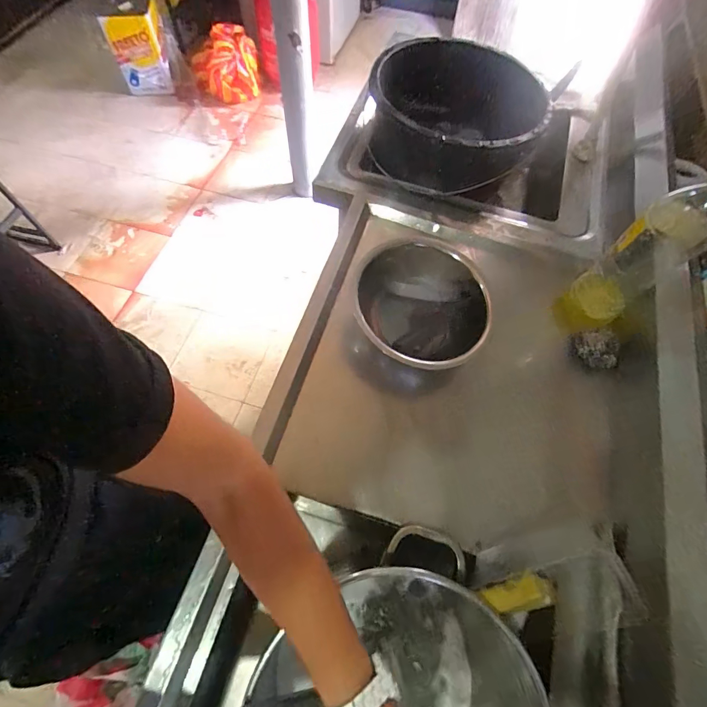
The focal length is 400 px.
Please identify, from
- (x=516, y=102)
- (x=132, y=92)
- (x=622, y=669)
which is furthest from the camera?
(x=132, y=92)

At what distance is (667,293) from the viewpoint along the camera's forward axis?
55.1 cm

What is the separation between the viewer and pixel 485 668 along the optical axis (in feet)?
1.828

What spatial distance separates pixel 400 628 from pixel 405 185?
2.497 ft

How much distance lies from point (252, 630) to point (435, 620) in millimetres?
296

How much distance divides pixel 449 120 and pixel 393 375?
2.005ft

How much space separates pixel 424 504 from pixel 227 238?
4.908ft

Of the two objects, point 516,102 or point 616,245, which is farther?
point 516,102

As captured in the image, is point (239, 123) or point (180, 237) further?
point (239, 123)

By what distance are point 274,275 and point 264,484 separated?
1.546 meters

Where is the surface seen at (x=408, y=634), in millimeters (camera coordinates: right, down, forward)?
(84, 423, 598)

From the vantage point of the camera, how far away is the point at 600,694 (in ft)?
1.434

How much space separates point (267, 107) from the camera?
1.997 meters

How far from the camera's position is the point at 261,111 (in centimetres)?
199.6

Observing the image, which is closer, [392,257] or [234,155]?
[392,257]

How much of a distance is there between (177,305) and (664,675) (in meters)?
1.569

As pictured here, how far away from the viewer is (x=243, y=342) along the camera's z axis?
4.876ft

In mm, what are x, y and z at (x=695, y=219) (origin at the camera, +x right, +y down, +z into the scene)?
(416, -163, 483)

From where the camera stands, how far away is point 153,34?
1758mm

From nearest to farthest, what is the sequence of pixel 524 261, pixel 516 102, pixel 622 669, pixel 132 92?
pixel 622 669 < pixel 524 261 < pixel 516 102 < pixel 132 92

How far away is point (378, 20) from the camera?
2.291 m

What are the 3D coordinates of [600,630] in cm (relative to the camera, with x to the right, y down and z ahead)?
(28.9, 32.4, 46.4)

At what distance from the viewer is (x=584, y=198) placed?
823 millimetres
